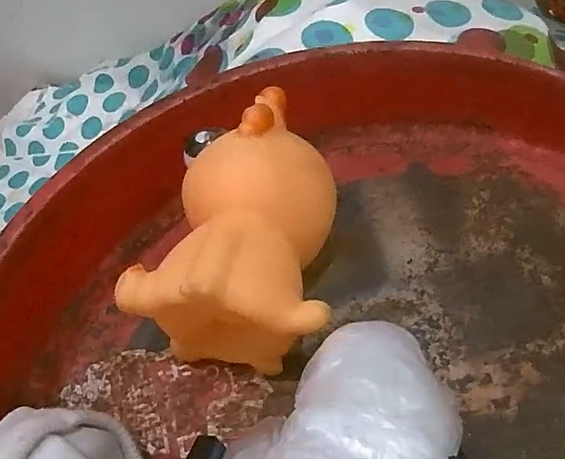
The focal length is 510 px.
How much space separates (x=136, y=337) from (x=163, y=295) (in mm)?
48

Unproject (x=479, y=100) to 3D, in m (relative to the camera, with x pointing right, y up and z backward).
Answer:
(0.083, 0.059, -0.204)

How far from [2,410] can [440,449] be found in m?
0.13

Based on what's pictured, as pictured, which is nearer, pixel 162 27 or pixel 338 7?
pixel 338 7

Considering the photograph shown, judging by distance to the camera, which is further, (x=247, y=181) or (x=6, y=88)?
(x=6, y=88)

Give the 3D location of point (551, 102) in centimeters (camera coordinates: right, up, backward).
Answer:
(11.3, 5.9, -19.2)

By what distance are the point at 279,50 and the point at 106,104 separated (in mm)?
275

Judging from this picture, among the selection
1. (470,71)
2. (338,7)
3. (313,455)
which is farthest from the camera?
(338,7)

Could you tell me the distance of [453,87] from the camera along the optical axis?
8.02 inches

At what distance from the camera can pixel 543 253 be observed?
17.4cm

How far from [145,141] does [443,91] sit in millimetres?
123

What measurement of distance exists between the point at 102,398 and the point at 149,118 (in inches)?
3.89

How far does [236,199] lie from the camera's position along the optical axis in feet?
0.45

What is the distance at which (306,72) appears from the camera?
19.9cm

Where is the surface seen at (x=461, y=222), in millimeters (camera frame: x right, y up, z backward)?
(68, 4, -185)

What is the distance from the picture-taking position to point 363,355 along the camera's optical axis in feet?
0.36

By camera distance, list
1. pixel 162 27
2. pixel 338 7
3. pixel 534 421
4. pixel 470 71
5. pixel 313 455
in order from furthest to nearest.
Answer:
pixel 162 27, pixel 338 7, pixel 470 71, pixel 534 421, pixel 313 455

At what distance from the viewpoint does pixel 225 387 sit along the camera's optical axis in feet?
0.49

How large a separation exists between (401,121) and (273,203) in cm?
10.3

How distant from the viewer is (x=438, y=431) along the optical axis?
97mm

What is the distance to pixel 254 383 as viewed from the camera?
151 millimetres

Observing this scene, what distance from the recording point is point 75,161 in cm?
16.8

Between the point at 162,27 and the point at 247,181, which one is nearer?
the point at 247,181
